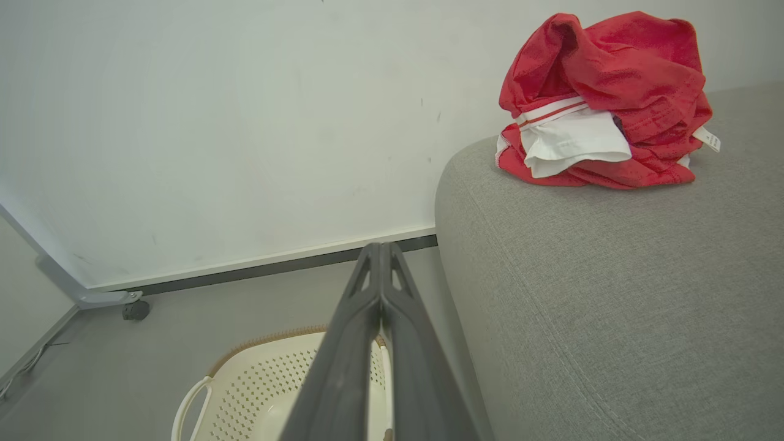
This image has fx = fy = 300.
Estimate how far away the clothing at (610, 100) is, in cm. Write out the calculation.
True size: about 19.9 cm
Edge pixels: (498, 100), (707, 100)
Size in pixels = 707 - 498 = 209 px
Distance = focal length * true size / size in pixels = 300 * 19.9 / 209 = 28.6 cm
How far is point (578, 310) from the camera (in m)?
0.230
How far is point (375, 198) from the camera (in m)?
0.739
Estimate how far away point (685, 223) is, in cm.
24.3
